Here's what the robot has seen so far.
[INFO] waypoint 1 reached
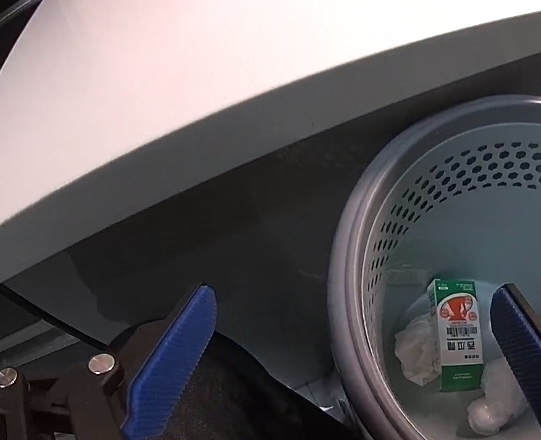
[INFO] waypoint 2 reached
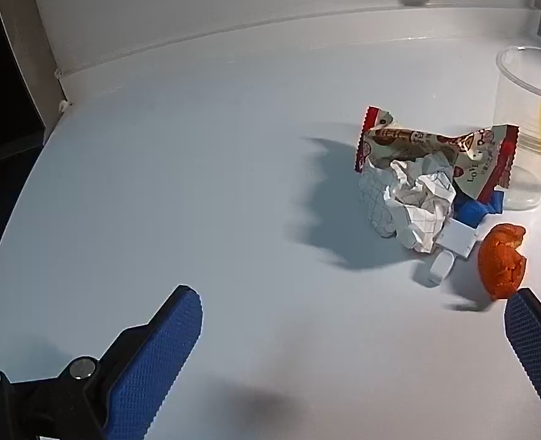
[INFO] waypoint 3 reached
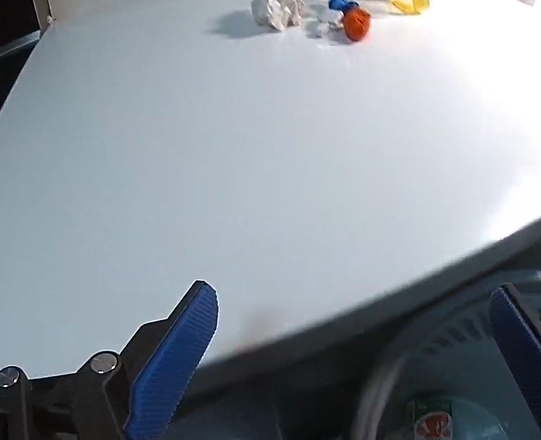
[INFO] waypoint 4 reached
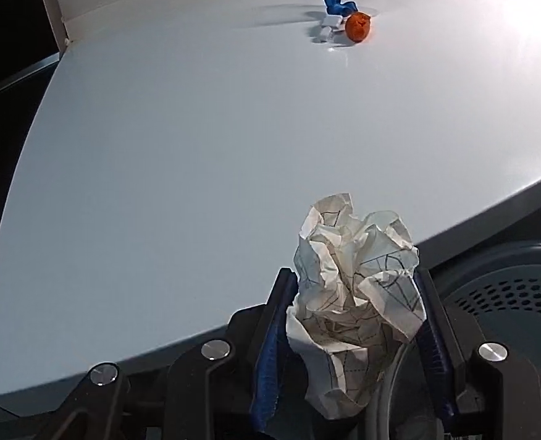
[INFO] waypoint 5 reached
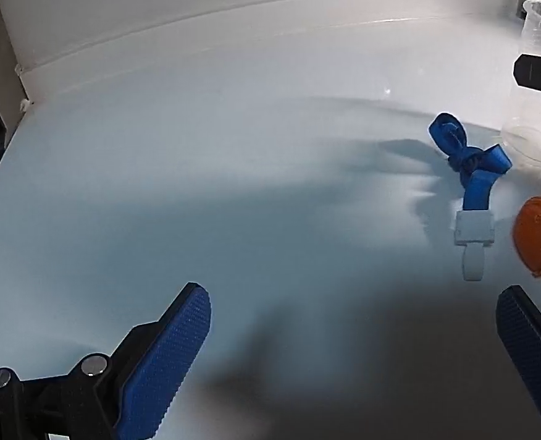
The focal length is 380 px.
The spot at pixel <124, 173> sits 0.255 m from the camera.
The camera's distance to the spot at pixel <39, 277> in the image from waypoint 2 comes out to 0.245 m.
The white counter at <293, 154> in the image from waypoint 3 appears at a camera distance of 0.225 m.
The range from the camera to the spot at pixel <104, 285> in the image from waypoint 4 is 0.202 m.
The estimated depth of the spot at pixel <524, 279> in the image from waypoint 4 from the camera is 0.259 m.
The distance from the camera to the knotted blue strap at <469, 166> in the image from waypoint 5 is 0.201 m.
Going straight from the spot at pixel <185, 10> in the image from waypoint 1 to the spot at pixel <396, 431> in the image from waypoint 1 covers 0.272 m.
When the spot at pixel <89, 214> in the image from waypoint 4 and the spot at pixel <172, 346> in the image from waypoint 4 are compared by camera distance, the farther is the spot at pixel <89, 214> in the image from waypoint 4.
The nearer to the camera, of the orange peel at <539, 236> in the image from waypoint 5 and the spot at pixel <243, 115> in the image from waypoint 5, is the orange peel at <539, 236> in the image from waypoint 5.
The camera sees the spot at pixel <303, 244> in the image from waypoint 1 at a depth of 0.284 m.
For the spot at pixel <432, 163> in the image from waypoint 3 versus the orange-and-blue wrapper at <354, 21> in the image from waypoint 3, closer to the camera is the spot at pixel <432, 163> in the image from waypoint 3.
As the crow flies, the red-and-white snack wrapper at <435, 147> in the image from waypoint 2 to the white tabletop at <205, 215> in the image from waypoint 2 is 0.155 m.
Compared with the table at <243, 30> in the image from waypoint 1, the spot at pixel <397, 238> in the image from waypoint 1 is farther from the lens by 0.072 m.
